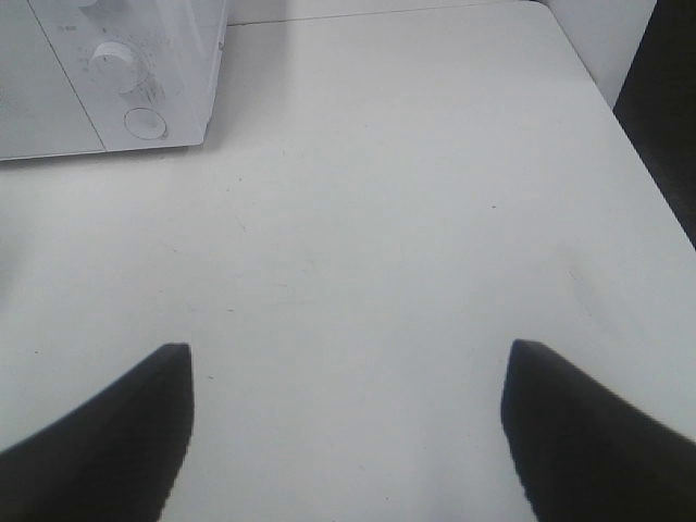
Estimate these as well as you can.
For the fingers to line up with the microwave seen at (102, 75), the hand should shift 18.8 cm left.
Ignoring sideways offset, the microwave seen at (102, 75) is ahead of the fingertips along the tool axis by 35.8 cm.
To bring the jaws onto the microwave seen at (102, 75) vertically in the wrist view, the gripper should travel 3.9 cm up.
